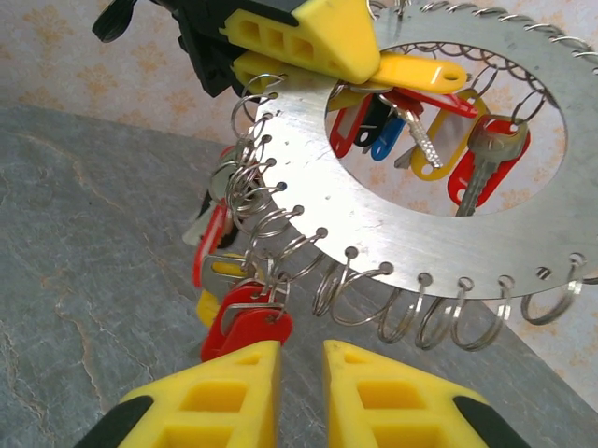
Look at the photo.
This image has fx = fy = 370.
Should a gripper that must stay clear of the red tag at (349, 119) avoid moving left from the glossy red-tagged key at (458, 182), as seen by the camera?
yes
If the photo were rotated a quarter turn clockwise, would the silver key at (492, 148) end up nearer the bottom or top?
bottom
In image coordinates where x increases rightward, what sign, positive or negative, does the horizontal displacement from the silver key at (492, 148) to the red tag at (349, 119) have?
negative
